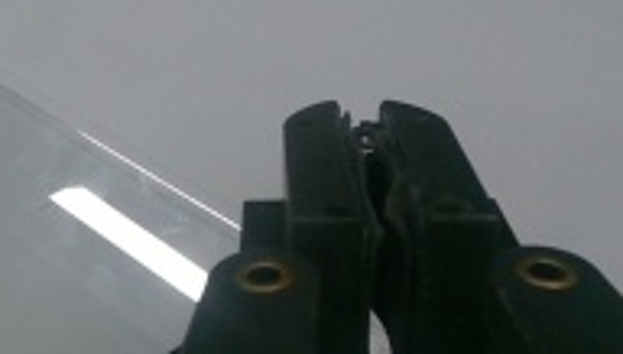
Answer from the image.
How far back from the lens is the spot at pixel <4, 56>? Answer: I'd say 20.6cm.
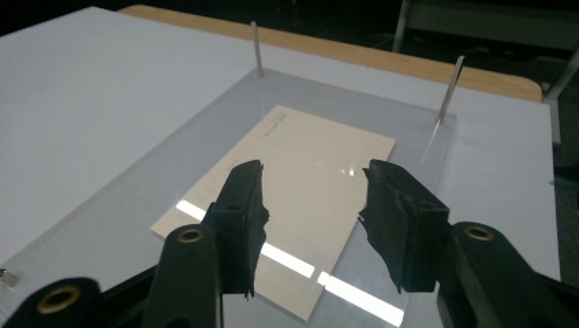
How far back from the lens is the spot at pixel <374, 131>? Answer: I'd say 29.8cm.
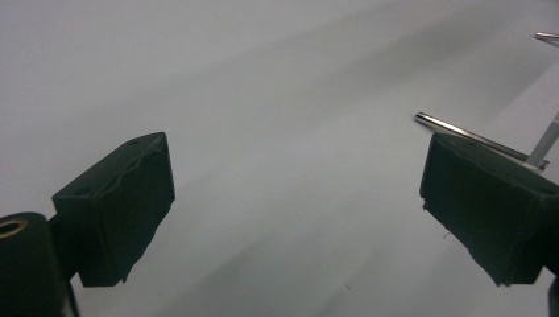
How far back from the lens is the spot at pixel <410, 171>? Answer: I'd say 15.7cm.
